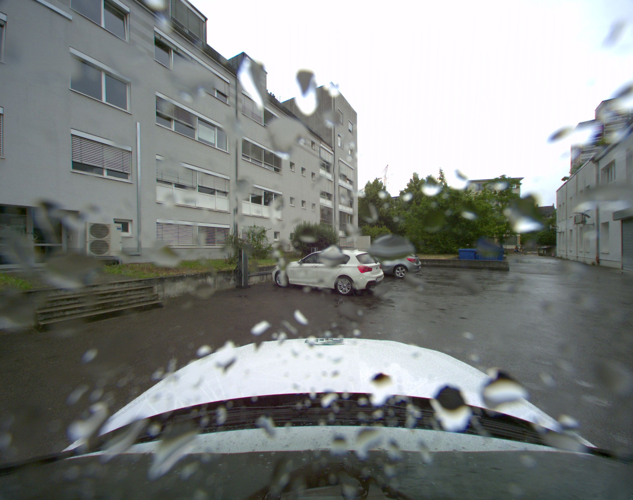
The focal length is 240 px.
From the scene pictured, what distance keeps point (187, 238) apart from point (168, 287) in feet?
22.9

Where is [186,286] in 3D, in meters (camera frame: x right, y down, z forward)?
(-4.14, 1.17, 7.30)

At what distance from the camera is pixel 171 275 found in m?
7.08

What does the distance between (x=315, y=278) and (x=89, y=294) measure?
18.9 ft

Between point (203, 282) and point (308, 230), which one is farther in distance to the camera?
point (308, 230)

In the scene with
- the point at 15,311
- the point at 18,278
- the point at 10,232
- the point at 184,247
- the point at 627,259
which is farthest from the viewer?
the point at 627,259

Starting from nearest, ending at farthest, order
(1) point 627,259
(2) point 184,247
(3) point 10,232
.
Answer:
(3) point 10,232 < (2) point 184,247 < (1) point 627,259

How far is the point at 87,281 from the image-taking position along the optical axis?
6.02m

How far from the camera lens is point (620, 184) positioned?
1545cm

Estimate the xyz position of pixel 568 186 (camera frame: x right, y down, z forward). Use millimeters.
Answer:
(28053, -6957, 26831)

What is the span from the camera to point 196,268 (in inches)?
359

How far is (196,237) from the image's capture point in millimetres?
13325

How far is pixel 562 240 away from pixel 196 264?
40348mm

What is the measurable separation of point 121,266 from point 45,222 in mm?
7366

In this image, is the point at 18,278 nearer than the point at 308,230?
Yes

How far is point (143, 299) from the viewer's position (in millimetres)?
5882

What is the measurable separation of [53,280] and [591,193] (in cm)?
3336

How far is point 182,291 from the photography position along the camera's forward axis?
7.18m

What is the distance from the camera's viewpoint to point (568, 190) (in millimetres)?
26846

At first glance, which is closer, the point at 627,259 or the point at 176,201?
the point at 176,201

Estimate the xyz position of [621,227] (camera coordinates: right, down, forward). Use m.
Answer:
(19.53, -1.35, 15.37)

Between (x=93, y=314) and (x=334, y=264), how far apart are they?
5.99m

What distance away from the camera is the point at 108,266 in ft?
30.6
